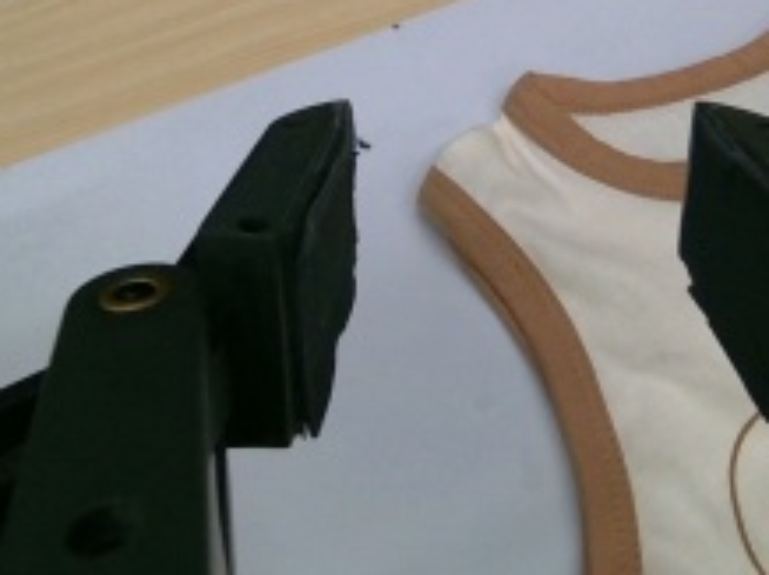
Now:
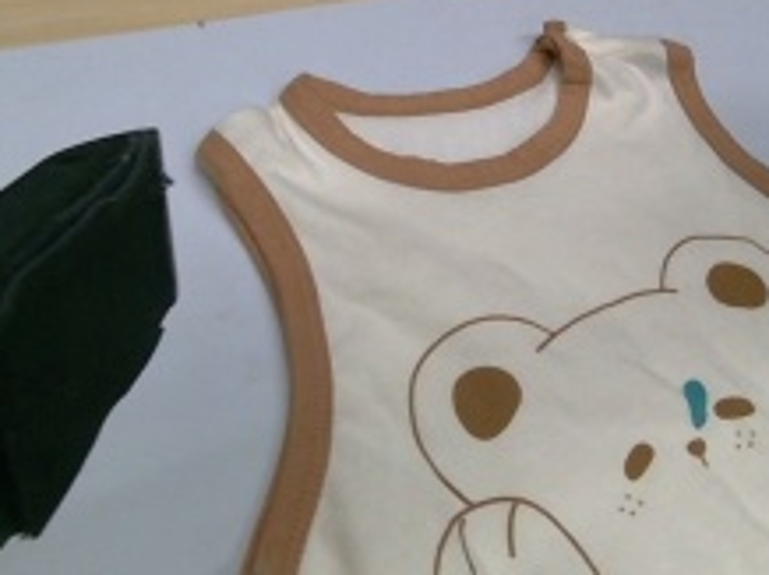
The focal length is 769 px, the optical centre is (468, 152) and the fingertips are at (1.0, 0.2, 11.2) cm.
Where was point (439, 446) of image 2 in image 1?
out of view
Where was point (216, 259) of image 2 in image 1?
[465, 331]
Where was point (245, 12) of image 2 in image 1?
out of view
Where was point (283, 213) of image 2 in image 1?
[534, 264]
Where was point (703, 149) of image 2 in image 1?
out of view
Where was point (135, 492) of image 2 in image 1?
out of view
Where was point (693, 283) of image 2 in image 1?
out of view
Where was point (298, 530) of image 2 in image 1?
out of view
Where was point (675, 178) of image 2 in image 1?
out of view
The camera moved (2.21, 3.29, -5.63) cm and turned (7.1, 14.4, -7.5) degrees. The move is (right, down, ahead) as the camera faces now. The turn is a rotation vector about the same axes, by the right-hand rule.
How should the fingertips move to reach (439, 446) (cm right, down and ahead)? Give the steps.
Match in image 1: out of view, so can't triangulate
Depth by eye ~ 22.0 cm
Right of the camera = (x - centre x) * depth / focal length = (439 - 468) * 22.0 / 769 = -0.8 cm
Down from the camera = (y - centre y) * depth / focal length = (446 - 152) * 22.0 / 769 = 8.4 cm
From the fingertips = (right, down, depth) - fingertips = (-0.8, 8.4, 22.0) - (1.0, 0.2, 11.2) = (-1.8, 8.2, 10.8) cm
If I closed now, would that point be between the fingertips? no
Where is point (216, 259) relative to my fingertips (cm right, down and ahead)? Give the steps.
Match in image 1: (465, 331)
Lens distortion: small
With the camera's turn undone = (465, 331) rotated by (-7.1, -14.4, 7.5) degrees = (231, 429)
Shift in y = 429 - 259 = 170 px
Pixels from centre = 429 - 152 = 277 px
Depth = (focal length * move down - pixels from centre * move ahead) / shift = (769 * 3.29 - 277 * (-5.63)) / 170 = (2530.01 - (-1559.51)) / 170 = 4089.52 / 170 = 24.1 cm
Right of the camera = (x - centre x) * depth / focal length = (216 - 468) * 24.1 / 769 = -7.9 cm
Down from the camera = (y - centre y) * depth / focal length = (259 - 152) * 24.1 / 769 = 3.4 cm
From the fingertips = (right, down, depth) - fingertips = (-7.9, 3.4, 24.1) - (1.0, 0.2, 11.2) = (-8.9, 3.2, 12.9) cm
If I closed now, would that point be between the fingertips? no
